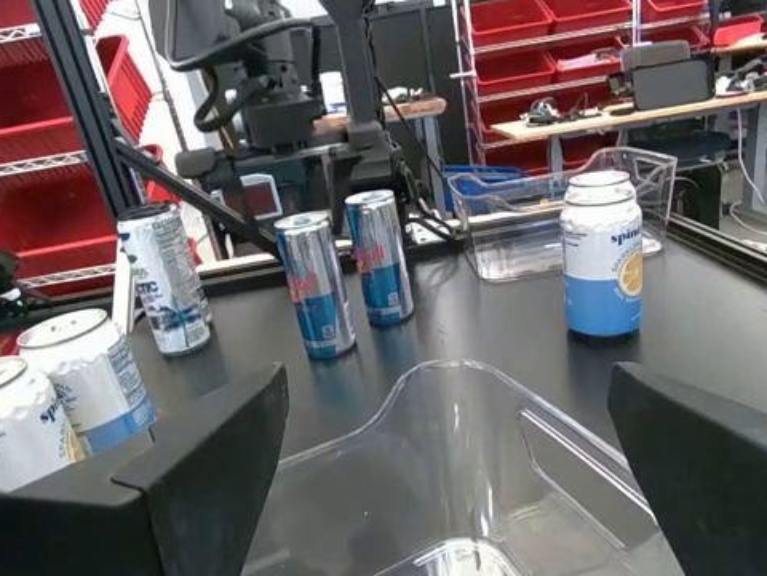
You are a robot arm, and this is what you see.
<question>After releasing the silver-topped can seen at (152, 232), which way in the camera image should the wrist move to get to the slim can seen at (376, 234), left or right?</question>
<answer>right</answer>
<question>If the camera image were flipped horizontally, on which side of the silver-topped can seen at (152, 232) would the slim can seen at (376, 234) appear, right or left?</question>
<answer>left</answer>
